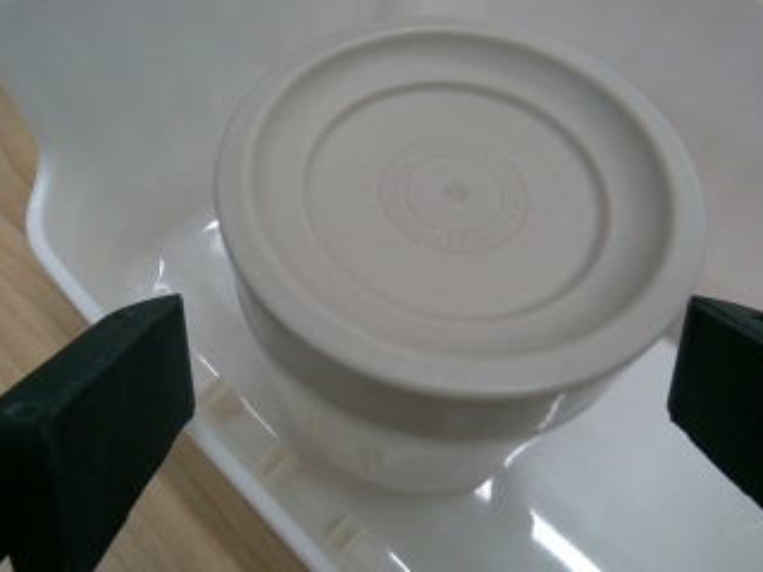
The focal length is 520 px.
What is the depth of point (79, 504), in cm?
6.2
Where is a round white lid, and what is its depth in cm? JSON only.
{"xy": [458, 203], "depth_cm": 8.8}
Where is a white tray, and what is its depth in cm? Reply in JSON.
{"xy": [125, 75], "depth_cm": 13.2}
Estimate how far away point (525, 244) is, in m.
0.08
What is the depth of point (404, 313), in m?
0.07
